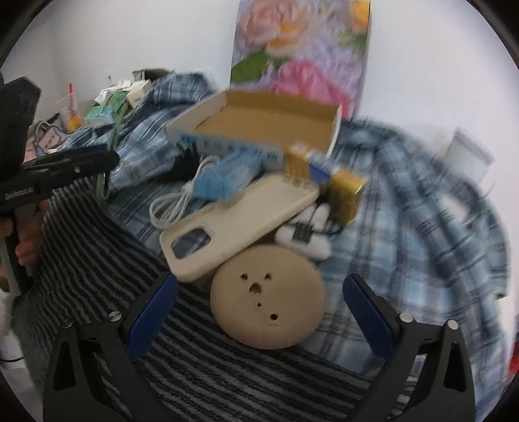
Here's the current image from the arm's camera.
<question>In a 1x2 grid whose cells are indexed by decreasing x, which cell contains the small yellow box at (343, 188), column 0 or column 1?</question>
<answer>Column 0</answer>
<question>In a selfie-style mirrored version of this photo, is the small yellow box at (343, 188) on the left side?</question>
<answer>Yes</answer>
